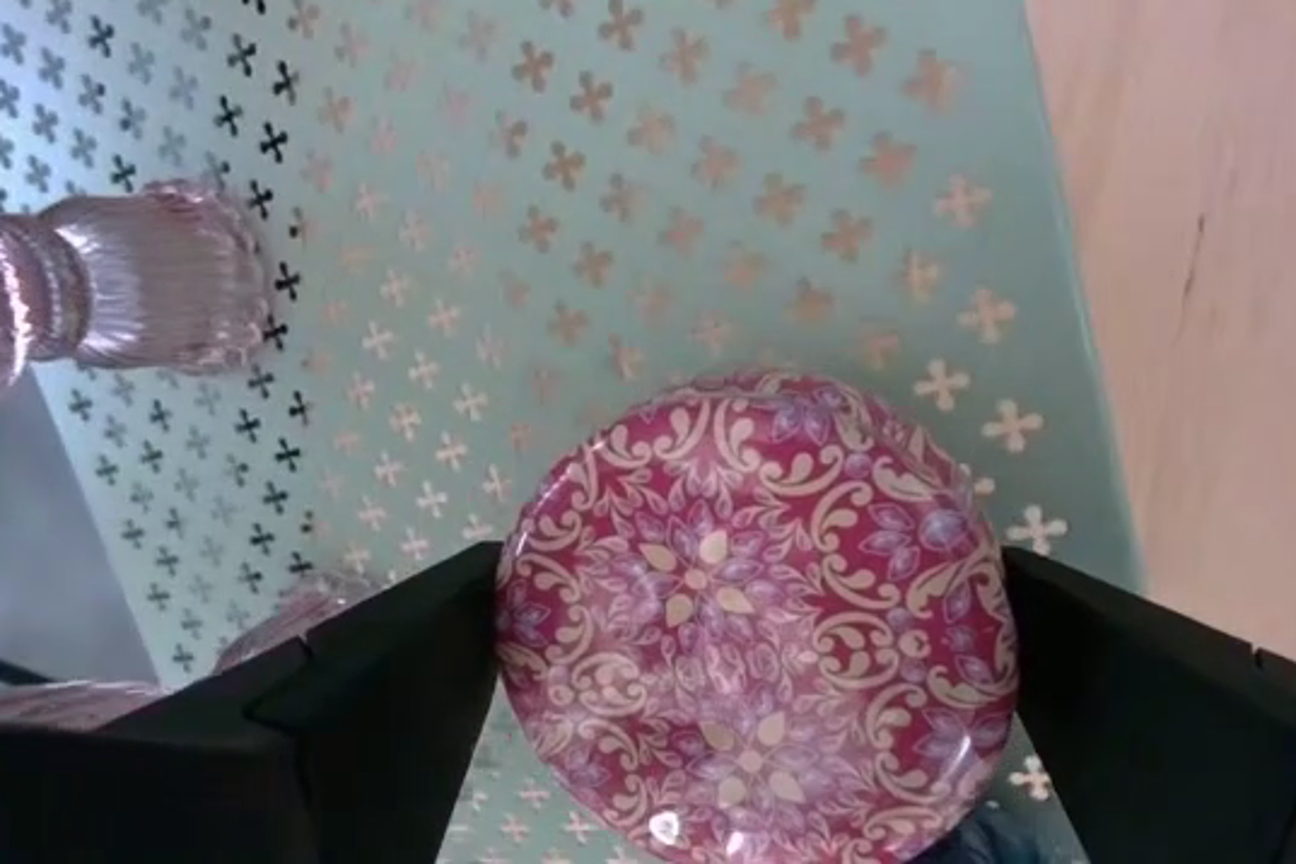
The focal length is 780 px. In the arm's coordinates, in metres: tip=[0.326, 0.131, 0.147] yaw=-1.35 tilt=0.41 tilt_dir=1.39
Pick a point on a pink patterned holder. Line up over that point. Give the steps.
Pink patterned holder: at (756, 611)
Where the gripper would land: (745, 578)
Error right in the picture ≈ 0.007 m
Error up in the picture ≈ 0.005 m (measured parallel to the ground, though from here the point appears below the landing spot)
Picture right, in the arm's axes = (cos(yaw), sin(yaw)) = (cos(-1.35), sin(-1.35)) = (0.219, -0.976)
Picture up, in the arm's axes = (-sin(yaw), cos(yaw)) = (0.976, 0.219)
Move = error right * picture right + error up * picture up = 0.007 * (0.219, -0.976) + 0.005 * (0.976, 0.219) = (0.006, -0.006) m
New position = tip + move = (0.326, 0.131) + (0.006, -0.006) = (0.332, 0.125) m
Distance to move = sqrt(0.006^2 + (-0.006)^2) = 0.008 m
Lined up before the move (within 0.02 m)? 0.008 < 0.02, so yes
